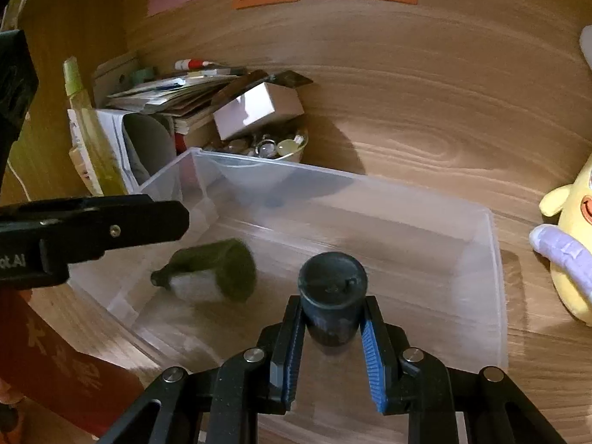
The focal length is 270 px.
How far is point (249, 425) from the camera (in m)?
0.050
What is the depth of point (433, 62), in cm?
20.2
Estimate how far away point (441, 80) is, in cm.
21.2
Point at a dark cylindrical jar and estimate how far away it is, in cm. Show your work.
Location: (332, 298)
Edges: (299, 293), (363, 305)
Size in the image = √((363 - 299)² + (305 - 293)²) = 65 px
True size ≈ 2.4 cm
Distance = focal length · true size / size in the image = 270 · 2.4 / 65 = 10.0 cm
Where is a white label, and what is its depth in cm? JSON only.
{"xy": [195, 286], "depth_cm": 15.4}
